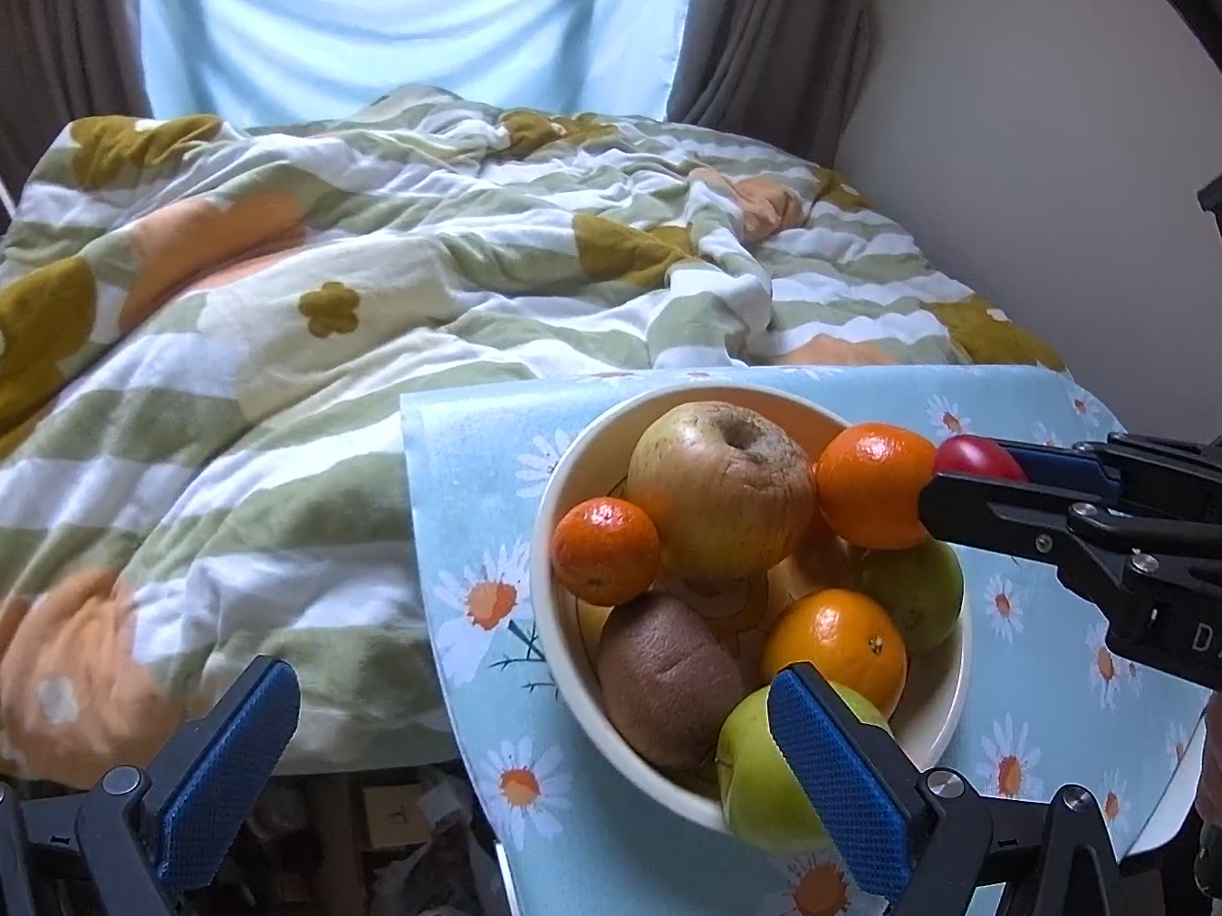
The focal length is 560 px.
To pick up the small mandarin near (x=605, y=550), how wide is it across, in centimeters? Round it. 4 cm
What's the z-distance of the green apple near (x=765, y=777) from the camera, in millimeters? 121 mm
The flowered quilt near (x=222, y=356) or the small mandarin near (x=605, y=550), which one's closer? the small mandarin
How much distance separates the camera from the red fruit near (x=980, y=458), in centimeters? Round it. 12 cm
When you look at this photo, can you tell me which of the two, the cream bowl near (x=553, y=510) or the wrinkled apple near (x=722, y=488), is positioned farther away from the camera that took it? the cream bowl
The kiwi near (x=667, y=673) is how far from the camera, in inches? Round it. 6 in
